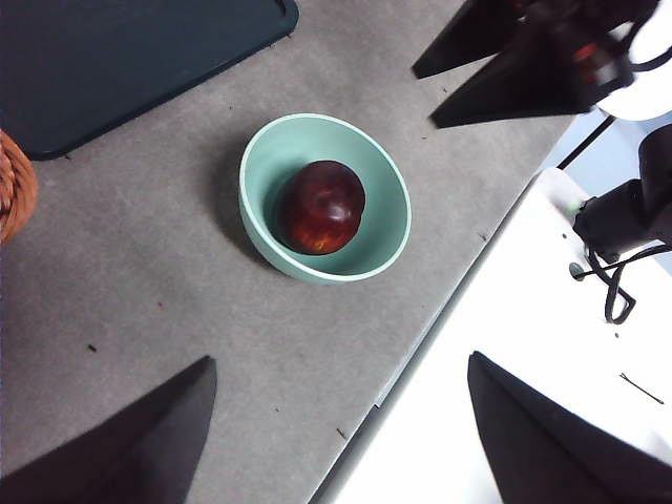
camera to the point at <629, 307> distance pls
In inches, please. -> 19.1 inches
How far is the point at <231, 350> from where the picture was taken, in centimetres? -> 30.2 centimetres
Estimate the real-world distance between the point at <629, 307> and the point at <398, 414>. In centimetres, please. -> 29.8 centimetres
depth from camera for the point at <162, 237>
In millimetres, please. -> 308 millimetres
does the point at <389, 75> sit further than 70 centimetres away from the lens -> no
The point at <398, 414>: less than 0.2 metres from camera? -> no
